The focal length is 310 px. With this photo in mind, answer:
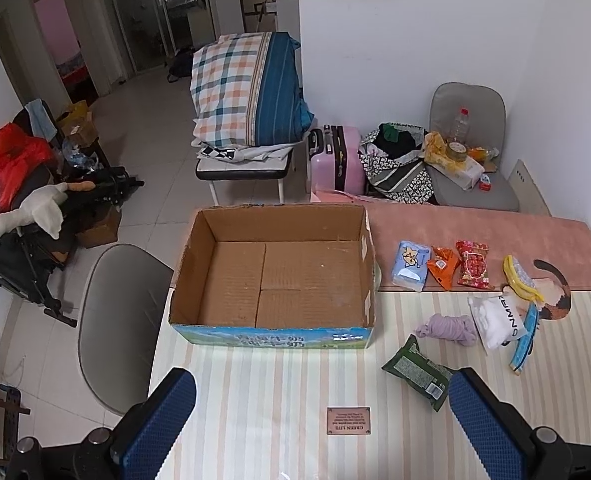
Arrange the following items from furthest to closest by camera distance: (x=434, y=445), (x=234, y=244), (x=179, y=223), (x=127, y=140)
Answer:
(x=127, y=140) → (x=179, y=223) → (x=234, y=244) → (x=434, y=445)

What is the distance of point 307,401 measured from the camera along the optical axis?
461 mm

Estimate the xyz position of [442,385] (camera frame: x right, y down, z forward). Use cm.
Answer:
(24.2, 23.7, 42.2)

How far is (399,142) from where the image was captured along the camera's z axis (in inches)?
49.37

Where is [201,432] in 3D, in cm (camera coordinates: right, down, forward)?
(-17.2, 32.6, 43.6)

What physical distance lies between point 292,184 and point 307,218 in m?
1.232

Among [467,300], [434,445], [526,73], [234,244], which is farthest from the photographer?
[526,73]

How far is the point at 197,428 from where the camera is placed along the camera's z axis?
440mm

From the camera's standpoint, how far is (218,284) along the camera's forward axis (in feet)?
2.002

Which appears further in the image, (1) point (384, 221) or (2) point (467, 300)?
(1) point (384, 221)

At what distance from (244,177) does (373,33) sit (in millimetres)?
819

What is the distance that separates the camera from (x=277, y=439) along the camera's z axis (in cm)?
42.4

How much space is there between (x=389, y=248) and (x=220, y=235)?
368 millimetres

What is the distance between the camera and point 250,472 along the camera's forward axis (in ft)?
1.282

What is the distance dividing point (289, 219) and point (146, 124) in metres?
2.650

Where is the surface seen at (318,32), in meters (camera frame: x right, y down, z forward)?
(0.069, -0.836, 1.017)

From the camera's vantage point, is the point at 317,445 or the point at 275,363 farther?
the point at 275,363

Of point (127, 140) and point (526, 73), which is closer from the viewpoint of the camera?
point (526, 73)

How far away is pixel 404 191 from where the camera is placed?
117.4 cm

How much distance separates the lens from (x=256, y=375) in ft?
1.625

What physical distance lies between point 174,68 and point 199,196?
7.872ft

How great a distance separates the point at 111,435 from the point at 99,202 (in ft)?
6.851

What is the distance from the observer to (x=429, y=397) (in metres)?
0.422
